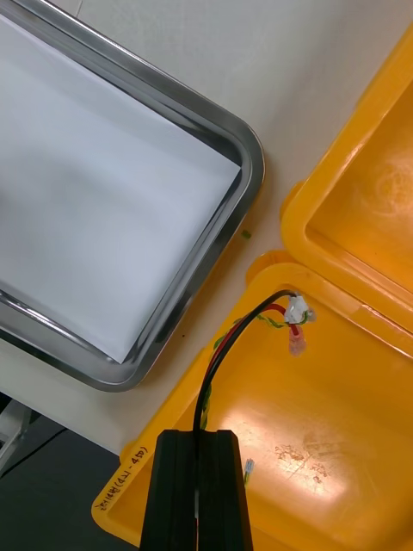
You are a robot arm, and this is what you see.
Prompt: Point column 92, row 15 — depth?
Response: 0.243 metres

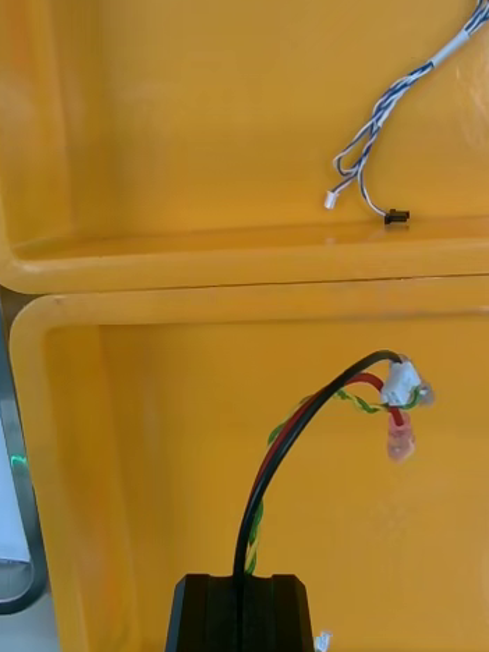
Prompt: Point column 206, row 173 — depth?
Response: 0.287 metres

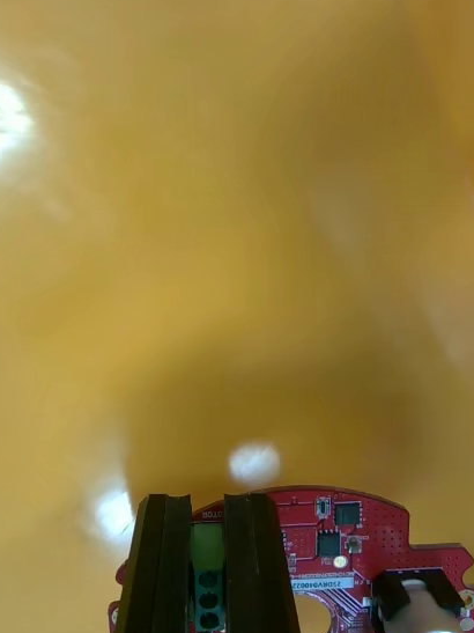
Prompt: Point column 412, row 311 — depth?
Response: 0.119 metres

